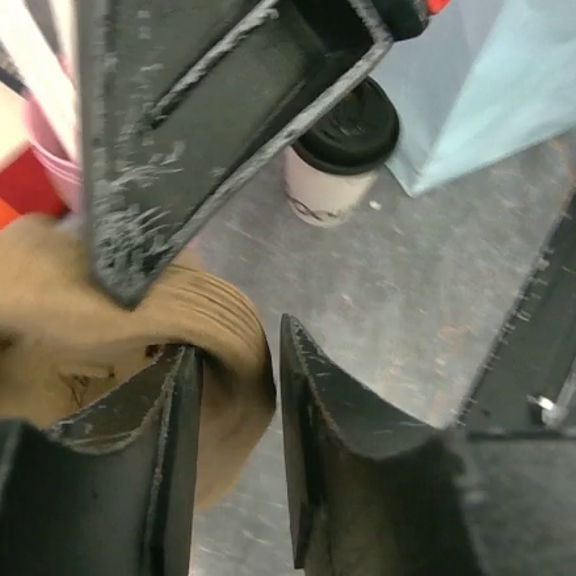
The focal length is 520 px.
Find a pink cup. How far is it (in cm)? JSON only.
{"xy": [63, 172], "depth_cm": 32.5}
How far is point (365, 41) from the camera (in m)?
0.107
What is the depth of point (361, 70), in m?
0.108
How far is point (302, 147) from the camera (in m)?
0.373
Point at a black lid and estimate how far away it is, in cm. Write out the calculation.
Pixel: (352, 139)
Opposite edges: (320, 169), (391, 104)
Span in pixels = √((391 − 320)² + (169 − 104)²) = 96 px
Physical span ≈ 7.4 cm
Distance = focal length × physical span / span in pixels = 520 × 7.4 / 96 = 40.1 cm
